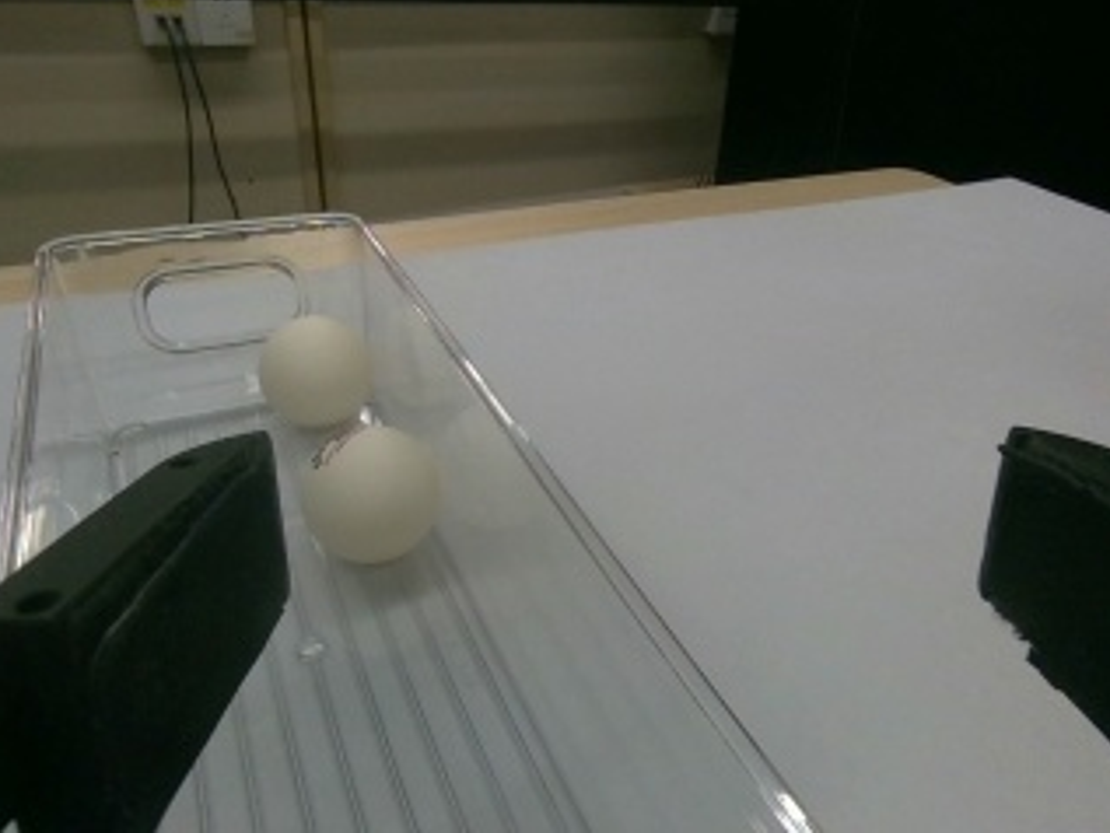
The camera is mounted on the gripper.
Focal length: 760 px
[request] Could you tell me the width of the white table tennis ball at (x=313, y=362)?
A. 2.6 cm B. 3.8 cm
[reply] B
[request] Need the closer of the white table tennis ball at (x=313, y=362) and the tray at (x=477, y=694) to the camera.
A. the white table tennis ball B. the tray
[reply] B
